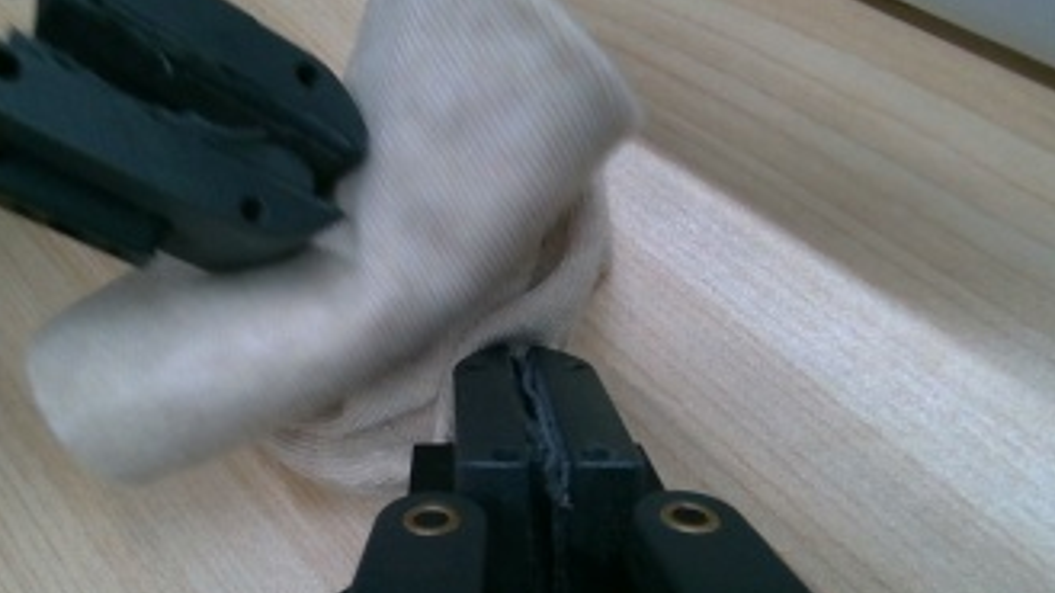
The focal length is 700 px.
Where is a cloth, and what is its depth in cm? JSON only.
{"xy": [290, 354], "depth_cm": 8.7}
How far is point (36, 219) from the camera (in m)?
0.081
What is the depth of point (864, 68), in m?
0.121
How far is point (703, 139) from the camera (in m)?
0.123
